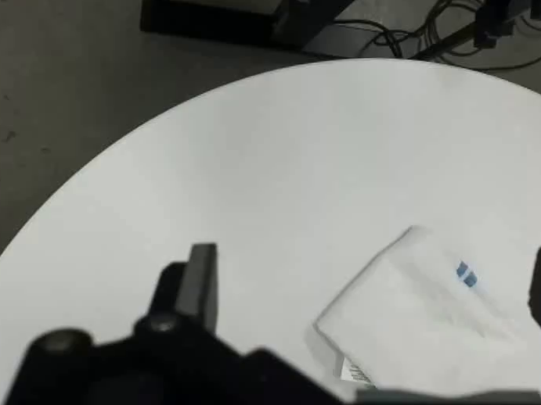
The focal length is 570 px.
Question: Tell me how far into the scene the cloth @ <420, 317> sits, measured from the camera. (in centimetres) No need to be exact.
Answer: 60

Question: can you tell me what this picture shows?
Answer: a folded white cloth with a small blue mark lies on a round white table, with black gripper parts in the foreground and dark cables on the floor behind.

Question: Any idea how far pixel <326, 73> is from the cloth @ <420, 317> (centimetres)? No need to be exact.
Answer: 27

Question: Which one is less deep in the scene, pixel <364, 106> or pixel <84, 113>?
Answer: pixel <364, 106>

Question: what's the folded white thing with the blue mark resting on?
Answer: a round white table

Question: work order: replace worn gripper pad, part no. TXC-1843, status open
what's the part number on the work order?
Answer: TXC-1843

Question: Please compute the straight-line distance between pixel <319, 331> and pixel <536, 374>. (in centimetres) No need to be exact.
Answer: 25

